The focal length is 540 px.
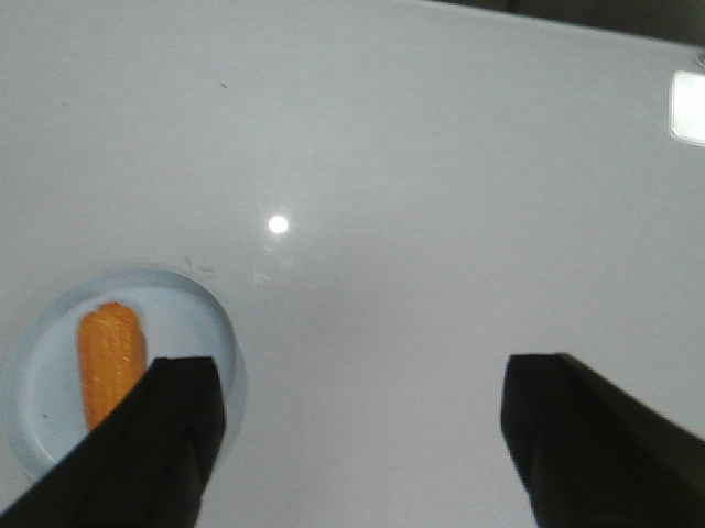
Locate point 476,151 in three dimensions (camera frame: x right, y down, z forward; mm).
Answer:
(129, -102, 551)

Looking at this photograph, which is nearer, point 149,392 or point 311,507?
point 149,392

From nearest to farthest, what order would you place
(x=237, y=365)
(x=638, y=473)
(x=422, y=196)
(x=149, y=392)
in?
(x=638, y=473) → (x=149, y=392) → (x=237, y=365) → (x=422, y=196)

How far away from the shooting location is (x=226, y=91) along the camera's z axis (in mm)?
575

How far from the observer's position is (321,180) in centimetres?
53.2

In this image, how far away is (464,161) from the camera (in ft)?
1.790

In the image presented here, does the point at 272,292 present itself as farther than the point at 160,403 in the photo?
Yes

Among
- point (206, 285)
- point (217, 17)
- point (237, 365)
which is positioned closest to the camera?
point (237, 365)

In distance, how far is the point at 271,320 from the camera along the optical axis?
47.1cm

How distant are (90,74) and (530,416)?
613 millimetres

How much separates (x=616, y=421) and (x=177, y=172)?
1.657 ft

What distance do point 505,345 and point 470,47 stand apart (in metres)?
0.340

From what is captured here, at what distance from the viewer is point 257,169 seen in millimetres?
535

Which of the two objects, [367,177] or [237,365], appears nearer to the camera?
[237,365]

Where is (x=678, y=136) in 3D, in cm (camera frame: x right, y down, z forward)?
(33.9, -11.8, 56.4)

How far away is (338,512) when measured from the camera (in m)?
0.410

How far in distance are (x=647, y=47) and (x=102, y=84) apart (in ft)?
1.960

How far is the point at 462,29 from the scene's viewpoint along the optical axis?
621 millimetres

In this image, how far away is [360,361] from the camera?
0.458 m

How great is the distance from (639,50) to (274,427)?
56.0 cm

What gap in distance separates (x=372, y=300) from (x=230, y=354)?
0.426 feet

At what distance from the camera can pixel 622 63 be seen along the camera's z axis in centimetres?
60.5

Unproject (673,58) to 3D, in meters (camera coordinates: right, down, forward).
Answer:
(0.361, -0.214, 0.609)
